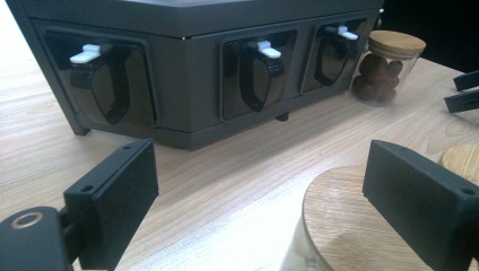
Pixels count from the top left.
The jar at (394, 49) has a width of 4.7 cm.
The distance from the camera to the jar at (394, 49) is 23.7 cm.
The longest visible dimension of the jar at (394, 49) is 8.4 cm.
